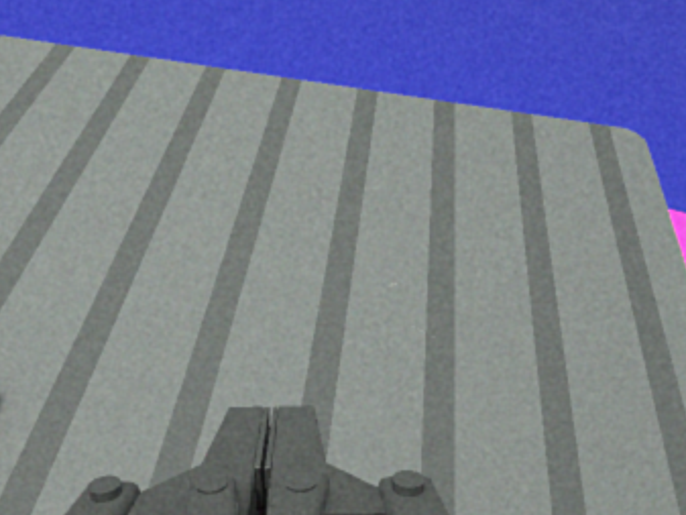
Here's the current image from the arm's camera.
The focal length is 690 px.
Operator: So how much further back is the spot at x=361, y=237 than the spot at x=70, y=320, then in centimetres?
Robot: 6.1
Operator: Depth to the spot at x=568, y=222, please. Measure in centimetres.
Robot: 38.7
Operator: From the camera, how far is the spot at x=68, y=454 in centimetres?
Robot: 25.2
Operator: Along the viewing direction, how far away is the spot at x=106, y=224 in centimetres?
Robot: 34.4
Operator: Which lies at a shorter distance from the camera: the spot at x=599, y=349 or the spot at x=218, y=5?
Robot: spot at x=599, y=349
